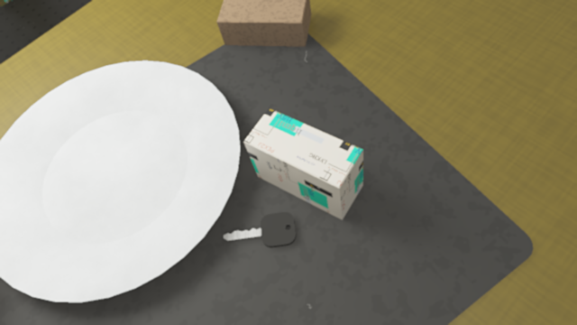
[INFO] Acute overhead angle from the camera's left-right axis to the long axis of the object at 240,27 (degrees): 9
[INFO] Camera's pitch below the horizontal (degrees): 59
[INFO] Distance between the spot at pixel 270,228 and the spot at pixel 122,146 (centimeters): 14.9
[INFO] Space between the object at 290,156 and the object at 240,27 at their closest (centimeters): 10.6
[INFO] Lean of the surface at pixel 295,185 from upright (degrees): 0
